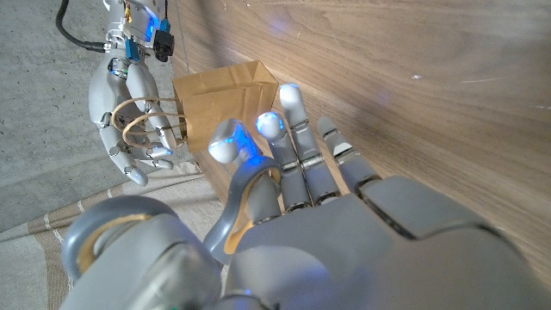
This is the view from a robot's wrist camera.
What is the Euclidean distance between pixel (x=434, y=153) and pixel (x=330, y=75)? Measure in cm. No need to be exact.
=> Approximately 13 centimeters
Tell me which of pixel (x=205, y=220) and pixel (x=343, y=106) is more distant from the lens.
=> Pixel (x=205, y=220)
So how far away from us is pixel (x=330, y=75) in this picture? Measure in cm. No need to be exact.
=> Approximately 23 centimeters
What's the distance between pixel (x=205, y=220) and pixel (x=83, y=142)? Measure in cm. No need to be exact.
=> Approximately 56 centimeters
In this picture, how far from the camera is pixel (x=434, y=153)? Measure in cm. No need to be exact.
=> Approximately 17 centimeters
For this image, is the camera closer to pixel (x=83, y=142) or not, when compared with pixel (x=349, y=51)? (Y/N)
=> N
What's the distance to pixel (x=341, y=126) from the camera position? Measure in cm. No need to be exact.
=> Approximately 24 centimeters
